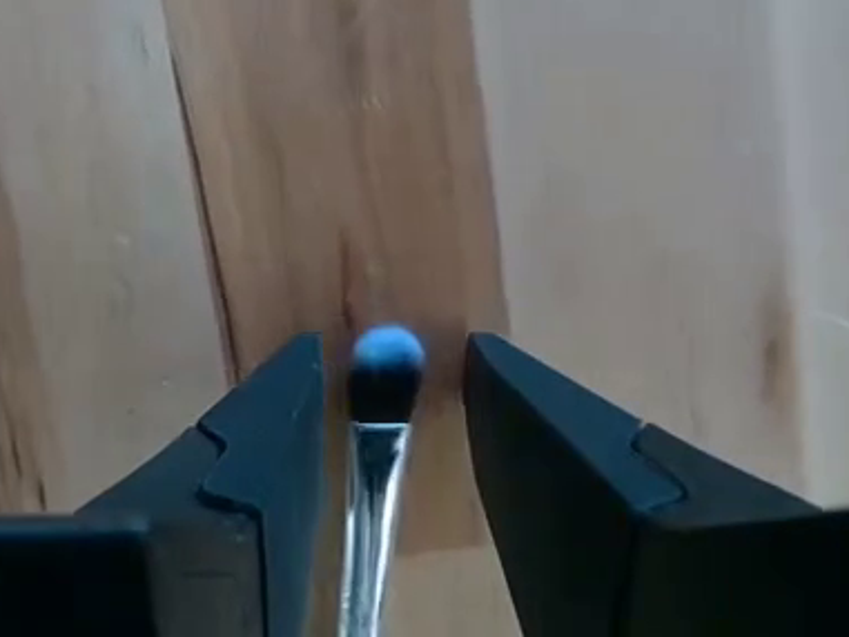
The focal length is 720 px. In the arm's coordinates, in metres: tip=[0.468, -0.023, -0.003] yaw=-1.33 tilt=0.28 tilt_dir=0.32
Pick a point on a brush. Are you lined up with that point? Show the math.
Brush: at (391, 357)
Going straight down, the gripper lands at: (407, 356)
Offset right in the image ≈ -0.002 m
Offset up in the image ≈ 0.000 m
Image right, in the arm's axes = (cos(yaw), sin(yaw)) = (cos(-1.33), sin(-1.33)) = (0.238, -0.971)
Image up, in the arm's axes = (-sin(yaw), cos(yaw)) = (0.971, 0.238)
Move = offset right * image right + offset up * image up = -0.002 * (0.238, -0.971) + 0.000 * (0.971, 0.238) = (0.000, 0.002) m
Target = tip + move = (0.468, -0.023) + (0.000, 0.002) = (0.468, -0.021) m
Length of the move = sqrt(0.000^2 + 0.002^2) = 0.002 m
Lined up (within 0.02 m)? 0.002 < 0.02, so yes
